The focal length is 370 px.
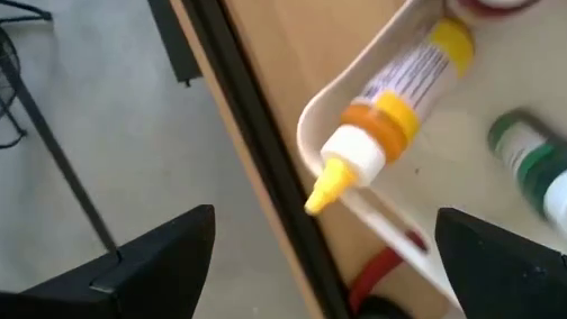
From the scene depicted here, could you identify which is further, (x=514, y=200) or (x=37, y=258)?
(x=37, y=258)

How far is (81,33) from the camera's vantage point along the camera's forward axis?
49.13 inches

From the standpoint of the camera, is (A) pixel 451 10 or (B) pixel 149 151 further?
(B) pixel 149 151

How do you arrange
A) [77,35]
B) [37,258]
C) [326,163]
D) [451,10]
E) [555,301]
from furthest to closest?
[37,258] > [77,35] > [451,10] > [326,163] > [555,301]

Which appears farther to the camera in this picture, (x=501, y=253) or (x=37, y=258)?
(x=37, y=258)

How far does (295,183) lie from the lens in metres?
0.249

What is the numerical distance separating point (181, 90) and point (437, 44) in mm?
1112

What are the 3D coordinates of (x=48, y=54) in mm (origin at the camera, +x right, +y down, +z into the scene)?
(-846, -380, 1317)

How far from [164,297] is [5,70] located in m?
1.632

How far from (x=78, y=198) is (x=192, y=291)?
1623 millimetres

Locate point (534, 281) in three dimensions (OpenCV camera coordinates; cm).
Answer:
(4.7, 2.3, 6.7)

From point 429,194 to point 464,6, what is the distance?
12.9 centimetres

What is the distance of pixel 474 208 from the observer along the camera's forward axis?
0.759ft

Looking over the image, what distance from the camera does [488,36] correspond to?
19.7 centimetres

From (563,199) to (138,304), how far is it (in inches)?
5.50

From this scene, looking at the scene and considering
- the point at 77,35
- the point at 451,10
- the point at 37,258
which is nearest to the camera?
the point at 451,10

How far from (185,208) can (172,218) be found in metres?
0.076

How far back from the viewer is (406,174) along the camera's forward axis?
0.236 metres

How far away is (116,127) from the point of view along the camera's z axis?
4.338ft

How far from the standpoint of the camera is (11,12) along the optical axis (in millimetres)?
1293

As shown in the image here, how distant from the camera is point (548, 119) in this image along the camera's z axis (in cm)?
20.3

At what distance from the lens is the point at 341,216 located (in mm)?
259

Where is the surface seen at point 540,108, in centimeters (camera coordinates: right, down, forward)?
(14.6, -2.9, 20.2)
